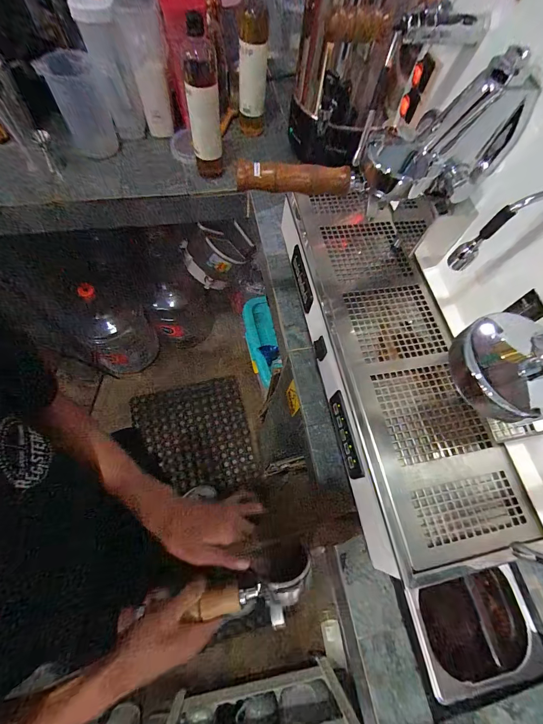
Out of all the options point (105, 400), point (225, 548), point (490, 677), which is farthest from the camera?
point (105, 400)

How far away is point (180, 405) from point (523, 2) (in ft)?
5.013

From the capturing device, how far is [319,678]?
99.5 centimetres

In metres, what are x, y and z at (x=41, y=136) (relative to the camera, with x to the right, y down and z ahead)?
(-0.514, -0.502, 0.702)

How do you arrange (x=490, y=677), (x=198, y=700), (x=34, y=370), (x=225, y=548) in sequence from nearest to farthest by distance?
(x=225, y=548)
(x=490, y=677)
(x=198, y=700)
(x=34, y=370)

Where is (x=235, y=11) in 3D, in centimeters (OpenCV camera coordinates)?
(-10.8, -103.8, 93.4)

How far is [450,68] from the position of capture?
16.46 inches

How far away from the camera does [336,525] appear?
1.590 feet

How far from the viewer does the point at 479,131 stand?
0.355m

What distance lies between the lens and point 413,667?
429 millimetres

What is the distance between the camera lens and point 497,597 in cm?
48.1

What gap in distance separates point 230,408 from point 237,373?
0.583ft

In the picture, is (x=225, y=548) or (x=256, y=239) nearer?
(x=225, y=548)

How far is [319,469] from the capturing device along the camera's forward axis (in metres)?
0.537

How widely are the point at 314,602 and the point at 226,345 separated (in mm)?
1165

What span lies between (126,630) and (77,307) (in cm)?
106.7

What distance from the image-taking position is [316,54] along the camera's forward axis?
736 mm

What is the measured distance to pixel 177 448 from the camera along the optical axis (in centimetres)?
145.3

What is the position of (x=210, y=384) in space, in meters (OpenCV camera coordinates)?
(-0.313, 0.113, 1.607)

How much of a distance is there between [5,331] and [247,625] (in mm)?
1411

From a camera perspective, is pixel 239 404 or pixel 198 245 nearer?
pixel 198 245

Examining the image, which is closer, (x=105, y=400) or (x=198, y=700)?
(x=198, y=700)

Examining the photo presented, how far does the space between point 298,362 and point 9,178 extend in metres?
0.902
